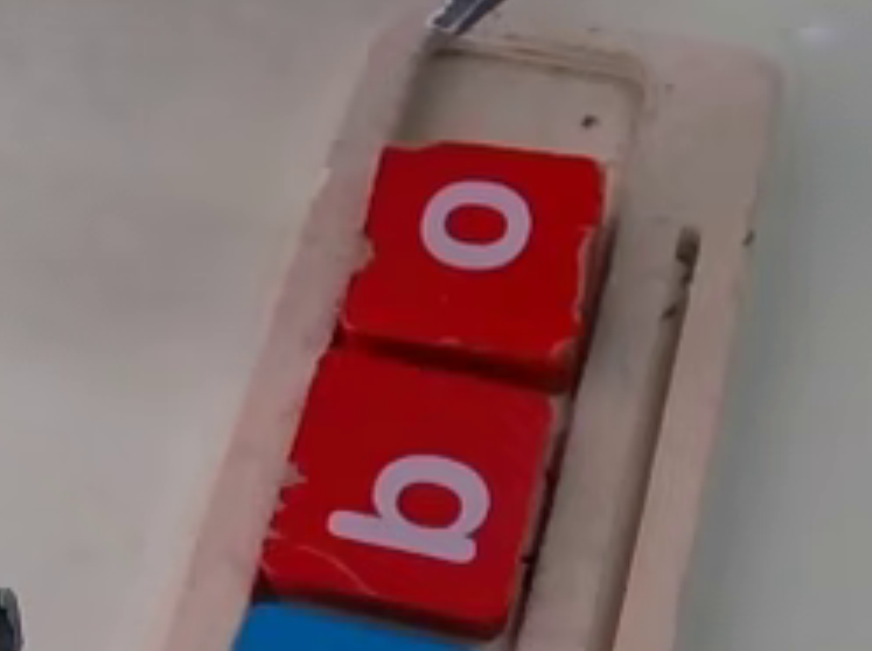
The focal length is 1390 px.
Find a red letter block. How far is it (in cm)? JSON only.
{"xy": [481, 232], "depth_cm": 18.0}
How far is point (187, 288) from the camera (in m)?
0.19
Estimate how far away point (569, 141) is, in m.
0.20
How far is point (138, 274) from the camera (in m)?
0.20
